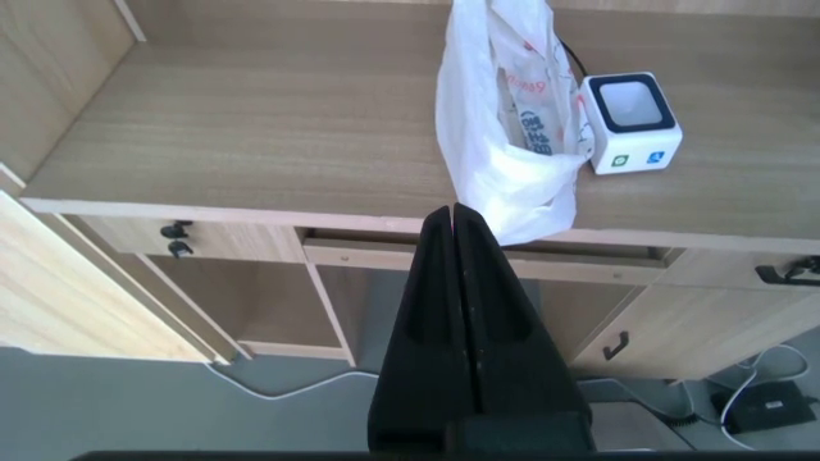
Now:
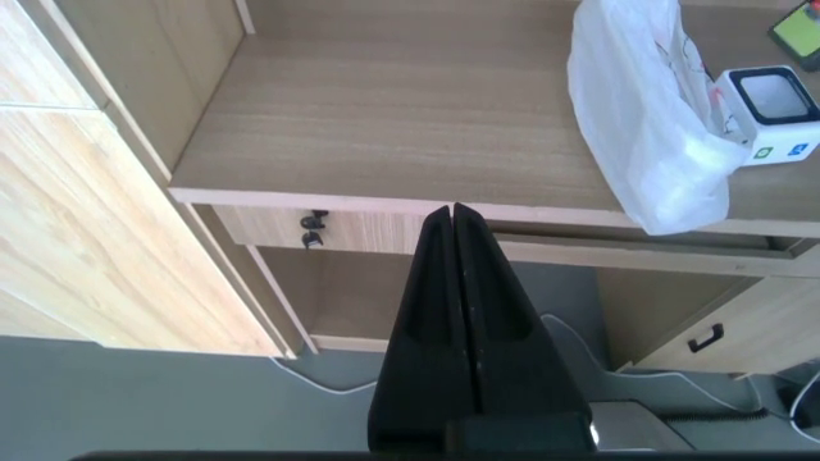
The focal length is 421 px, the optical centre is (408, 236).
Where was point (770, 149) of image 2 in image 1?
[626, 157]
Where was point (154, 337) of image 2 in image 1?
[77, 343]
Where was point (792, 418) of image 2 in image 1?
[722, 423]
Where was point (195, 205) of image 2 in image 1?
[64, 215]
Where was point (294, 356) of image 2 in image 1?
[226, 362]
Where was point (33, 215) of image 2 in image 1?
out of view
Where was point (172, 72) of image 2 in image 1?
[23, 82]
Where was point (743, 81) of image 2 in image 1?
[603, 88]
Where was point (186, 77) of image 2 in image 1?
[46, 87]
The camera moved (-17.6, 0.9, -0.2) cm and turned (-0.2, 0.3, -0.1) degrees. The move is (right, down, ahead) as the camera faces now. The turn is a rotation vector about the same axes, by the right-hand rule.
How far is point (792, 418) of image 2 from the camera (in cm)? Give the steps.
Match in image 1: (722, 423)
Lens distortion: small
Without the rotation = (722, 423) rotated by (0.2, -0.3, 0.1) degrees = (718, 421)
Disparity in x = 718 − 792 = -74 px
Pixels from centre = 718 − 408 = 310 px
Depth = (focal length × move right − pixels from centre × move ahead) / disparity = (421 × (-17.6) − 310 × (-0.2)) / (-74) = (-7409.6 − (-62)) / (-74) = -7347.6 / (-74) = 99.3 cm
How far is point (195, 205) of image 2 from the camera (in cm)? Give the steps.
Match in image 1: (64, 215)
Lens distortion: small
Without the rotation = (64, 215) rotated by (0.2, -0.3, 0.1) degrees = (60, 213)
Disparity in x = 60 − 195 = -135 px
Pixels from centre = 60 − 408 = -348 px
Depth = (focal length × move right − pixels from centre × move ahead) / disparity = (421 × (-17.6) − (-348) × (-0.2)) / (-135) = (-7409.6 − 69.6) / (-135) = -7479.2 / (-135) = 55.4 cm
